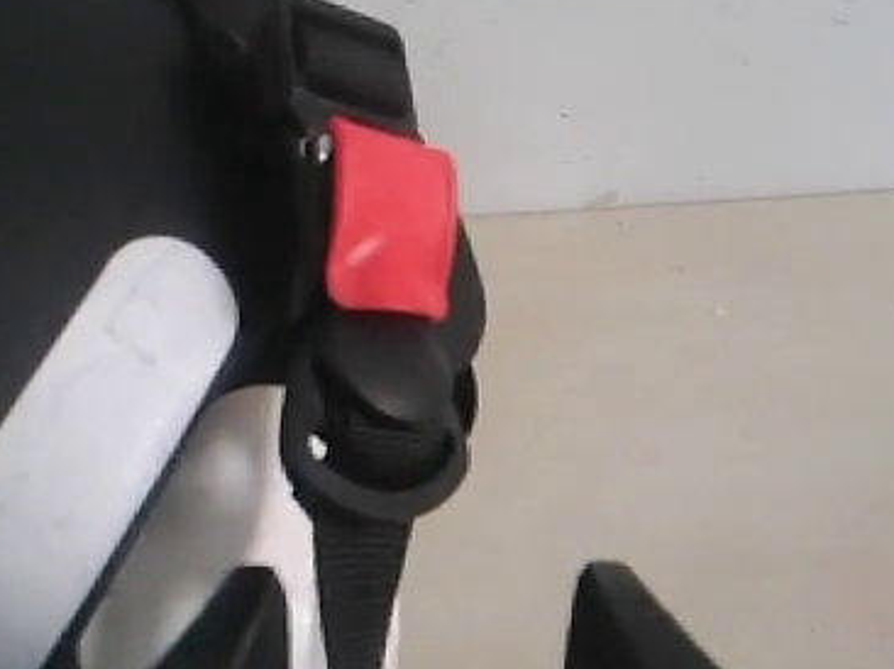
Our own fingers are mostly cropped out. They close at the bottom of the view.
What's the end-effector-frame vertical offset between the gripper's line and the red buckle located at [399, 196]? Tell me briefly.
Approximately 1.3 inches up.

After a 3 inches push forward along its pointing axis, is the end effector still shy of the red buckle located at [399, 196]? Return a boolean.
false

